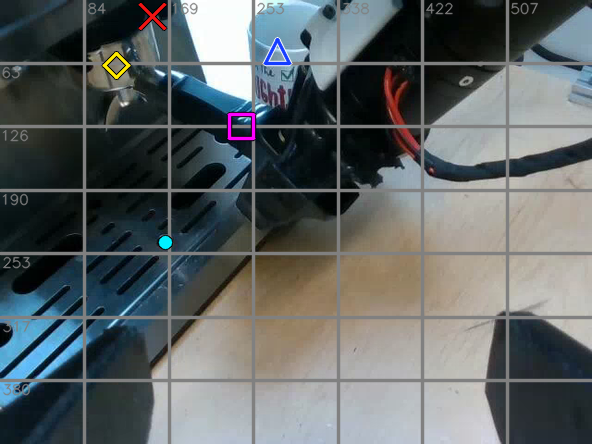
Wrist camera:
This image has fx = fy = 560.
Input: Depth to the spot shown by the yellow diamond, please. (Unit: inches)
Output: ~12.9 inches
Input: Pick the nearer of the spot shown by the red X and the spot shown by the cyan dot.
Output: the spot shown by the red X
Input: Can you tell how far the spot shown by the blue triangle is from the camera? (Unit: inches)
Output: ~18.6 inches
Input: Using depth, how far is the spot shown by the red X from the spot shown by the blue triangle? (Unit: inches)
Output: ~6.1 inches
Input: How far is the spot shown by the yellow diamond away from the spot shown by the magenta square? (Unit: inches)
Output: ~3.5 inches
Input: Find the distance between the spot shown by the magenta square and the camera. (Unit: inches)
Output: ~12.0 inches
